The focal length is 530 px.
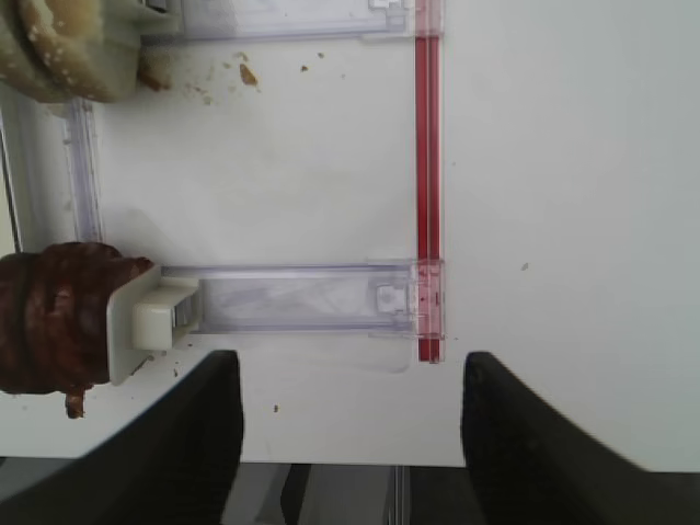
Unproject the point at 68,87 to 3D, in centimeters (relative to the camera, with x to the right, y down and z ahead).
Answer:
(-9.9, -6.1, 18.8)

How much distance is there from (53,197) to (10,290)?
7.1cm

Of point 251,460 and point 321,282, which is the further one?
point 321,282

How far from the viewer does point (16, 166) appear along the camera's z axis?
242 millimetres

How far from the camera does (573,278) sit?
249 mm

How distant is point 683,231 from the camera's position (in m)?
0.24

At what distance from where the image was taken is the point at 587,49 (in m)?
0.23

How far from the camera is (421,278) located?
0.25m

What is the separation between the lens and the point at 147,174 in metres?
0.26

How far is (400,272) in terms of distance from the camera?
254 millimetres

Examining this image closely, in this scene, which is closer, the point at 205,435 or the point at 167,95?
the point at 205,435

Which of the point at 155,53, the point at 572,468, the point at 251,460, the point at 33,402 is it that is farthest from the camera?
the point at 33,402

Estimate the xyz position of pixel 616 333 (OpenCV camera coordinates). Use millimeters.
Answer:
(125, 33, 253)

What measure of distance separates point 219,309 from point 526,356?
0.15m

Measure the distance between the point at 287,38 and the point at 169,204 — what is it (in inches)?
3.74

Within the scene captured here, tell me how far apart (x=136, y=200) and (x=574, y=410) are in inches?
9.24

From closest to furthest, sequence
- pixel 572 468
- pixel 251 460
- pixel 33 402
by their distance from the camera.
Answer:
pixel 572 468, pixel 251 460, pixel 33 402

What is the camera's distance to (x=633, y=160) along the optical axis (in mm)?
235

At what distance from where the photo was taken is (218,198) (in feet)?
0.83

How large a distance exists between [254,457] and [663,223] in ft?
0.72

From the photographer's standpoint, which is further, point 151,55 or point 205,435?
point 151,55

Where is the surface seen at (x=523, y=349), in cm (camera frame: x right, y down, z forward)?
(8.3, 4.1, 25.8)

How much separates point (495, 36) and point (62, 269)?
0.666ft
